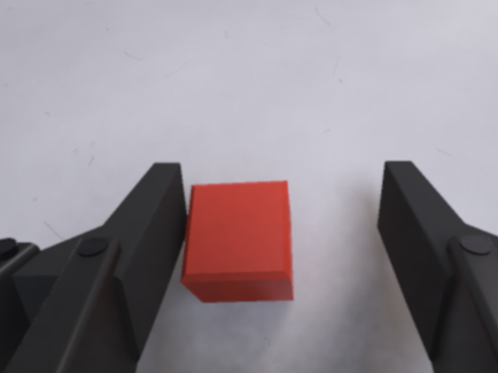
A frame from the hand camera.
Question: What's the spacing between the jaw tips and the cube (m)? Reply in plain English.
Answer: Straight-line range from the fingertips to the cube: 0.019 meters.

